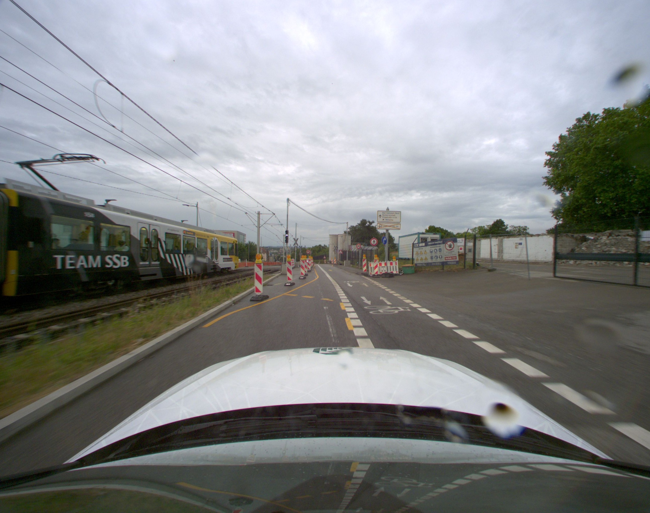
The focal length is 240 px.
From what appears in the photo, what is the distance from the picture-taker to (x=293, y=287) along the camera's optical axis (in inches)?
460

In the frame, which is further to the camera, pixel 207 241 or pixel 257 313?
pixel 207 241

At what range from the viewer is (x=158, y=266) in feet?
42.1

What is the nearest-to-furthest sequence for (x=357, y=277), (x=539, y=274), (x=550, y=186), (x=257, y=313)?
(x=257, y=313), (x=539, y=274), (x=357, y=277), (x=550, y=186)

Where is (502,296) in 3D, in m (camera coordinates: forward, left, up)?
(8.00, -5.70, -1.34)

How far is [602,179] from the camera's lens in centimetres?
3198

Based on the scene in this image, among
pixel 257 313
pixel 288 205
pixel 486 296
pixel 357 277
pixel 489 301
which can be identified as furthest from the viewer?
pixel 288 205

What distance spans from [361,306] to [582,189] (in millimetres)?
44898

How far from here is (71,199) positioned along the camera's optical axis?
28.6 feet

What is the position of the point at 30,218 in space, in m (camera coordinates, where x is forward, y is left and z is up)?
(7.17, 8.81, 1.06)

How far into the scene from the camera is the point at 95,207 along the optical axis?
9615 millimetres

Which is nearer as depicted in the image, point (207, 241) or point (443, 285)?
point (443, 285)

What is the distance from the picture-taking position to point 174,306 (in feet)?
21.3

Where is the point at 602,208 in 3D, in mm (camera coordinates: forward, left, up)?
(32119, -36072, 6088)

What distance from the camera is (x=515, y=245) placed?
82.5 ft

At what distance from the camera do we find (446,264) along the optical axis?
16.3 meters

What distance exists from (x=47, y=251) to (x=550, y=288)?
646 inches

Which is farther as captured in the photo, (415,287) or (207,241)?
(207,241)

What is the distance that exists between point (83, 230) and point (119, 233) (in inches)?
70.1

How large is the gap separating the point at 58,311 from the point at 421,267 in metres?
18.3

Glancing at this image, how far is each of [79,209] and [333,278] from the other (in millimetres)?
12459

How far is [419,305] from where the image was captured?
23.8ft

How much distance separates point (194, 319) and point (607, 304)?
9.96 metres
